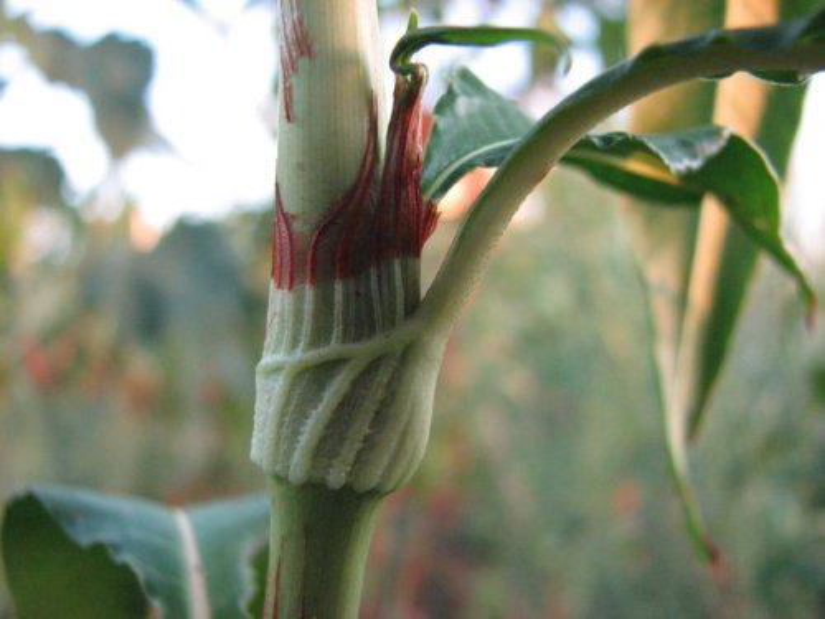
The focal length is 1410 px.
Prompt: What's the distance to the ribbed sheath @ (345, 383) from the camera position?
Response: 73 mm

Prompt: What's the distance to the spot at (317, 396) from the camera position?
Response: 74 mm

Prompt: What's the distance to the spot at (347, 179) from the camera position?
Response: 73 mm

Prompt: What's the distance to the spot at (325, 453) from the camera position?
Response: 73 mm

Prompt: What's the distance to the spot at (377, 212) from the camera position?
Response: 74 mm

